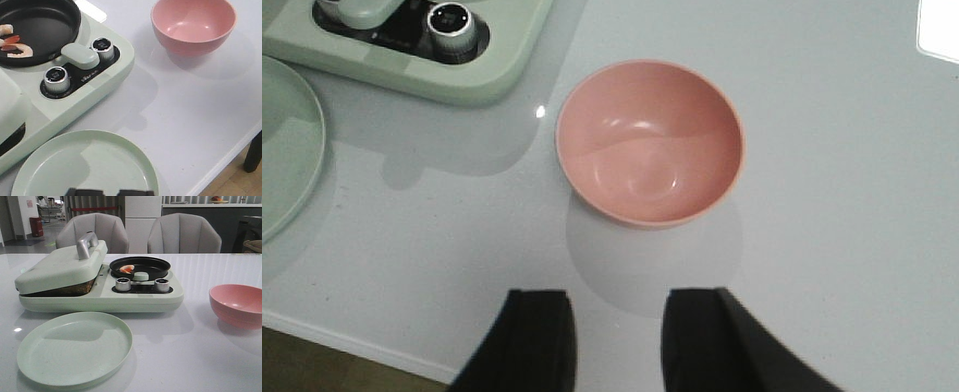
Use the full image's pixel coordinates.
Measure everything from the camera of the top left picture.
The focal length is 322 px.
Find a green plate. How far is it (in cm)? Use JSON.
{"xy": [85, 174], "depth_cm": 42.8}
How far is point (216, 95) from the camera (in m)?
0.499
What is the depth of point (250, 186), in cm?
126.2
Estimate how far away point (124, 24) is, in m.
0.602
